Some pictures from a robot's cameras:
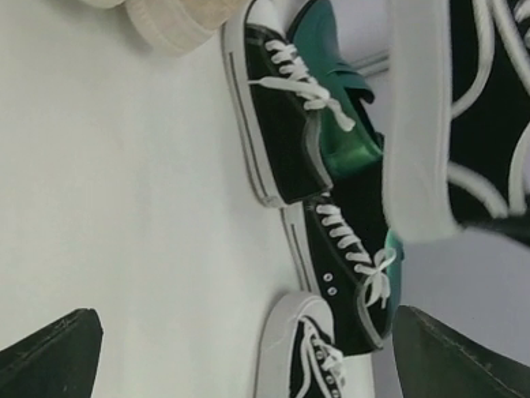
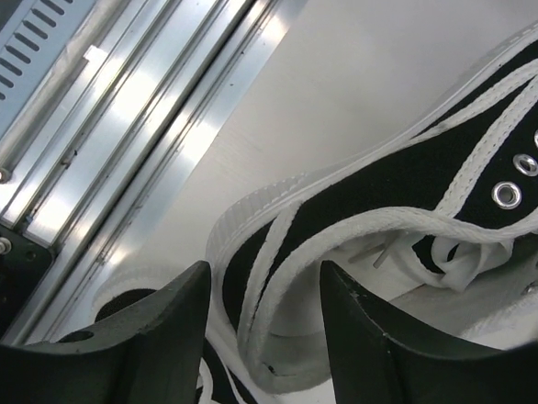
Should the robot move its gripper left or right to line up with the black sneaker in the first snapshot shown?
Right.
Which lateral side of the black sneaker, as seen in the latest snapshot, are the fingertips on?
Left.
